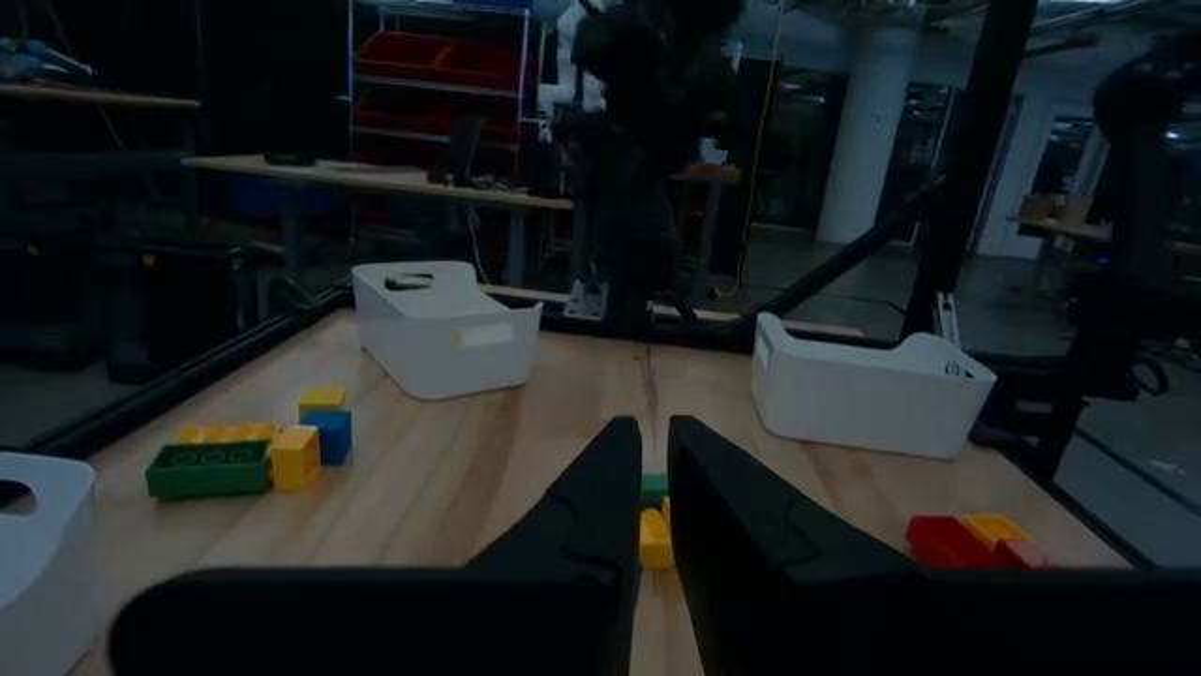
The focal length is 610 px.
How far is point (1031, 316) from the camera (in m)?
3.81
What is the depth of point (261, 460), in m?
0.39
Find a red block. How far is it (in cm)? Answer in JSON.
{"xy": [1019, 554], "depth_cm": 36.3}
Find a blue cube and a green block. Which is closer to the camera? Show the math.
Blue cube: pixel (331, 421), depth ≈ 43.1 cm
Green block: pixel (197, 470), depth ≈ 37.1 cm
Comparison: 37.1 < 43.1
Closer to the camera: green block
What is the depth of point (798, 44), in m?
4.48
